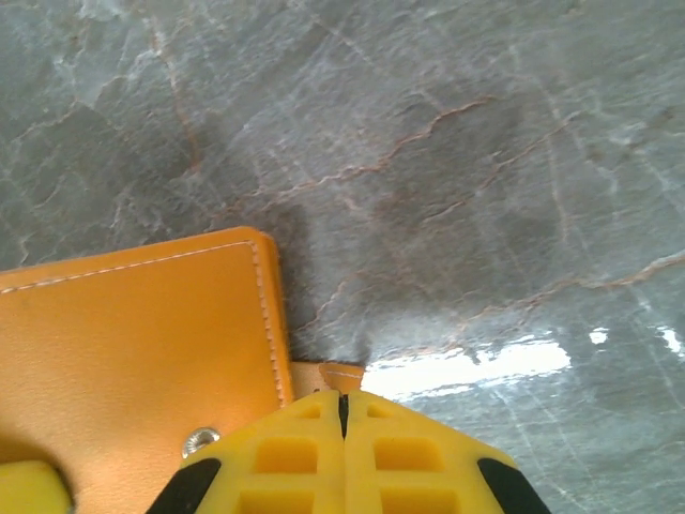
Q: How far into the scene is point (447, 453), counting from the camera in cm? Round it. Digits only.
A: 7
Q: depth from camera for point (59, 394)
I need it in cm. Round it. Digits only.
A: 10
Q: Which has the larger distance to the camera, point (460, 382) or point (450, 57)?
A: point (460, 382)
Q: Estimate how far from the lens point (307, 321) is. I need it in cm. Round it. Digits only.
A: 13
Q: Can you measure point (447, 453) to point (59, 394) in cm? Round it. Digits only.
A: 9
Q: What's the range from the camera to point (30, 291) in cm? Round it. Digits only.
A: 9
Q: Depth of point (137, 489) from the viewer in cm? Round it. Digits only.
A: 10
